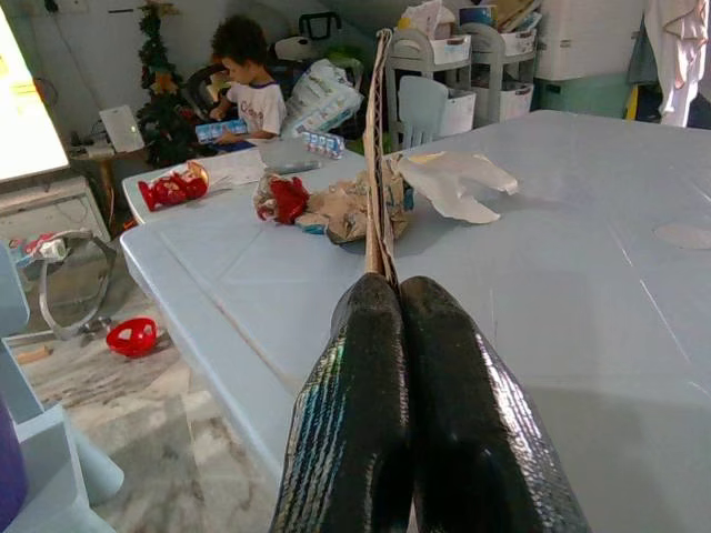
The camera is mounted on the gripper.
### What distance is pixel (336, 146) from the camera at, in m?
1.449m from the camera.

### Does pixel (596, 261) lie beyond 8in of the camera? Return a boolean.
true

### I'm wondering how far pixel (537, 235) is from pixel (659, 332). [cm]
roughly 13.6cm

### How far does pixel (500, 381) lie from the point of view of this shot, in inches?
Close to 2.5in.

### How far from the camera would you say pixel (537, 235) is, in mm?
I'd say 389mm.

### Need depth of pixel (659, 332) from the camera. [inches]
Roughly 10.7in from the viewpoint.

